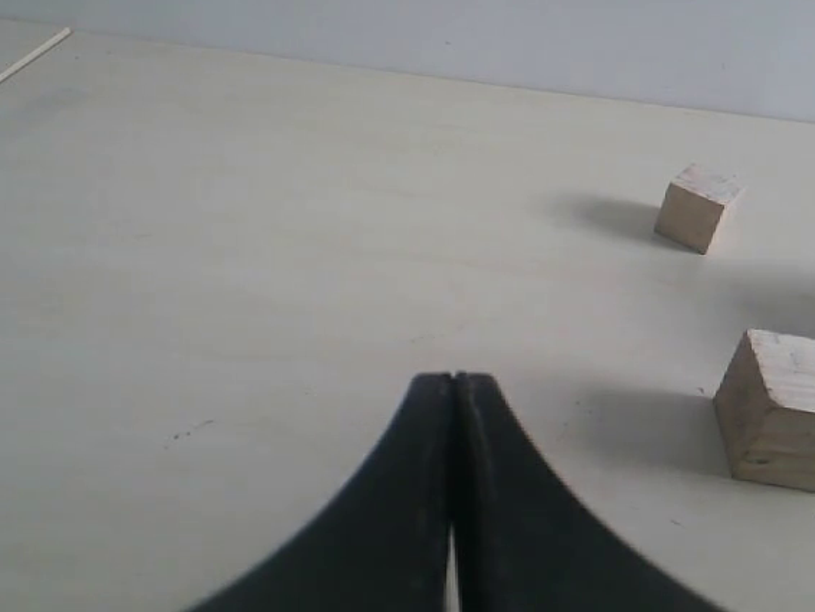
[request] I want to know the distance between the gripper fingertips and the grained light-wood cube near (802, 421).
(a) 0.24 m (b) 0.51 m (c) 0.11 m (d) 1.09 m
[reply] a
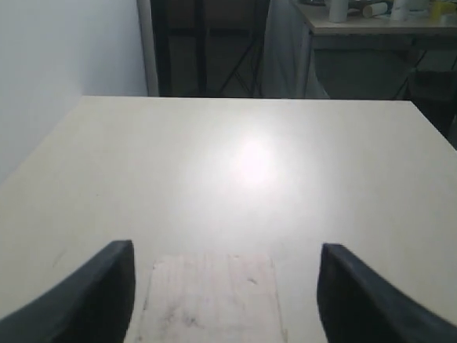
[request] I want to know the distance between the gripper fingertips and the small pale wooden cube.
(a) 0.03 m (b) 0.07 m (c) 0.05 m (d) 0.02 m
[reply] d
